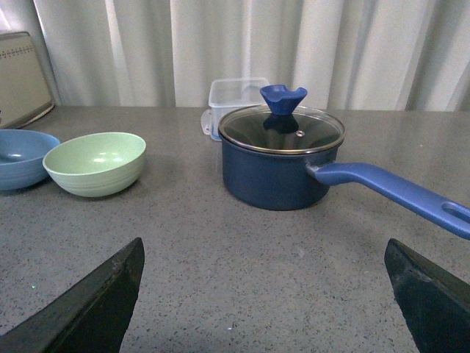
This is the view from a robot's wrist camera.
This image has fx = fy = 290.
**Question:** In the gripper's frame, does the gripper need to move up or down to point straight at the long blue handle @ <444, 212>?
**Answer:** down

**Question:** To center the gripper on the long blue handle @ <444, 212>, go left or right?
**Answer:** right

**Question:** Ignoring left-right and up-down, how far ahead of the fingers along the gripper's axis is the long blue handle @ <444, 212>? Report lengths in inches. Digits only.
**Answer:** 4.4

